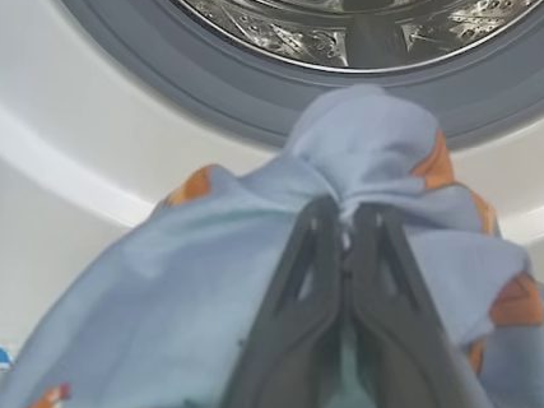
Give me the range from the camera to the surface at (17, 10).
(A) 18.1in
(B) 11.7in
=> B
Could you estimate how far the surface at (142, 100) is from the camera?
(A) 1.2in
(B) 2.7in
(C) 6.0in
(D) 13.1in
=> D
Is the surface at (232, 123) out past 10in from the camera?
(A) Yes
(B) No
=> A
